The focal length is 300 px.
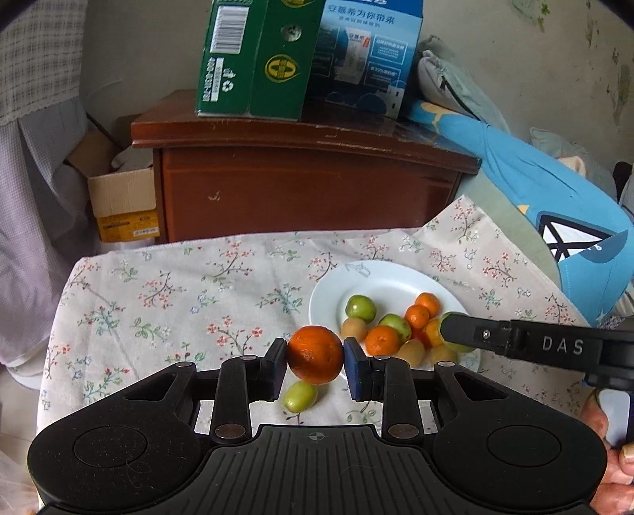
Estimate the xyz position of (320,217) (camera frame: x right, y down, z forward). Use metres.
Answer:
(0.003, -0.078, 0.406)

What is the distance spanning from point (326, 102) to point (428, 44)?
0.347m

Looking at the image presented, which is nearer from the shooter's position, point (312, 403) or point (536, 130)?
point (312, 403)

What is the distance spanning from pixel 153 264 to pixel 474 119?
0.559 m

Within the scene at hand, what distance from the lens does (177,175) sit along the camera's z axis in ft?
0.977

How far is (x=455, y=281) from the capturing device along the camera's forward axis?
1.352ft

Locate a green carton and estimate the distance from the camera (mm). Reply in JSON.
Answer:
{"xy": [253, 60], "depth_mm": 234}

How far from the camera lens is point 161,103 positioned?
339 millimetres

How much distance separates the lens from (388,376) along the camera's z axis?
0.301 feet

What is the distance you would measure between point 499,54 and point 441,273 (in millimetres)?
876

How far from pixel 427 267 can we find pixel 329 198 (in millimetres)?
182

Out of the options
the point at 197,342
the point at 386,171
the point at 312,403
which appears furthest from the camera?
the point at 386,171

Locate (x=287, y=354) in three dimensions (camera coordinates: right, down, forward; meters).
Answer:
(-0.015, 0.040, 0.143)

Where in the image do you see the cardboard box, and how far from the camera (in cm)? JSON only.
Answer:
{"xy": [125, 206], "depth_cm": 40.2}

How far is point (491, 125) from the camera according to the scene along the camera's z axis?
17.04 inches

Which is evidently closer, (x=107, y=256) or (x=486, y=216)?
(x=107, y=256)

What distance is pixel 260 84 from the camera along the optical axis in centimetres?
25.3

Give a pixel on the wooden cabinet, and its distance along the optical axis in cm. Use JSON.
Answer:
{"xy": [308, 178], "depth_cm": 35.7}

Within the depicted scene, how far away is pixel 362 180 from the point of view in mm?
384

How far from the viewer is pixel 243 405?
0.239 feet

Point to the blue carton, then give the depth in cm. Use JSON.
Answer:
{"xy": [365, 55], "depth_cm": 44.7}
